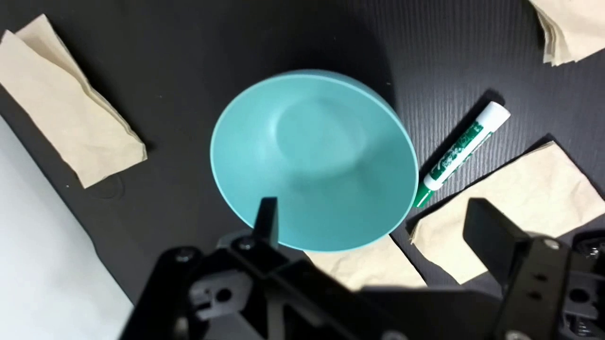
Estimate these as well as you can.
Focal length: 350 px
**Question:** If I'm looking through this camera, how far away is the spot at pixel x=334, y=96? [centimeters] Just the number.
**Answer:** 30.4

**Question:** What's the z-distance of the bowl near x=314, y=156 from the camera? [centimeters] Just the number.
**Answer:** 34.2

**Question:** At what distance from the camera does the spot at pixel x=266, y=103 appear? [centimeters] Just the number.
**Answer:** 30.1

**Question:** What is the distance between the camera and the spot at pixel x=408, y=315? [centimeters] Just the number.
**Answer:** 8.5

